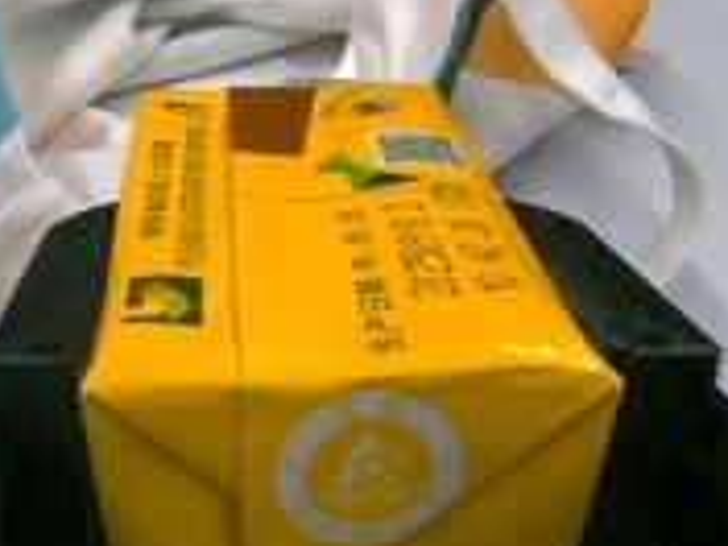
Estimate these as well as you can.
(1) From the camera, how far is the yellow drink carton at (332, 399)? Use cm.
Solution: 6.6cm
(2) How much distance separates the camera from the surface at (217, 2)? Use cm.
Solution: 36.6cm
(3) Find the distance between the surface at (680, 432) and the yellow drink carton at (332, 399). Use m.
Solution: 0.028m
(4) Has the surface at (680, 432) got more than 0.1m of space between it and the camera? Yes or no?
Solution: No
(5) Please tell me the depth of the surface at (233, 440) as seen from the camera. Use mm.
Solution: 65mm
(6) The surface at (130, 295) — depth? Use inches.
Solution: 2.8in
